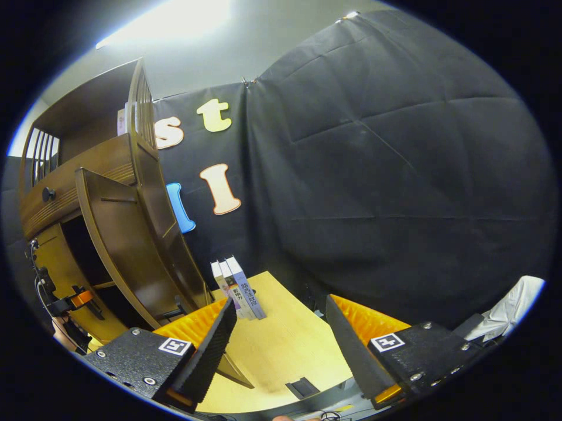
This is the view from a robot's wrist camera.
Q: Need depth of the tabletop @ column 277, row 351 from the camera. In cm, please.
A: About 37.5 cm.
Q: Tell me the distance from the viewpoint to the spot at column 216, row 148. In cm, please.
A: That's 102.2 cm.
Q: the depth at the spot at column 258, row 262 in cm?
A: About 111.3 cm.
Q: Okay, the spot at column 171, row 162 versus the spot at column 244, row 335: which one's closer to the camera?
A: The spot at column 244, row 335 is the nearer one.
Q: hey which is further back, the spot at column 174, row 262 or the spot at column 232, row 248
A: That's the spot at column 232, row 248.
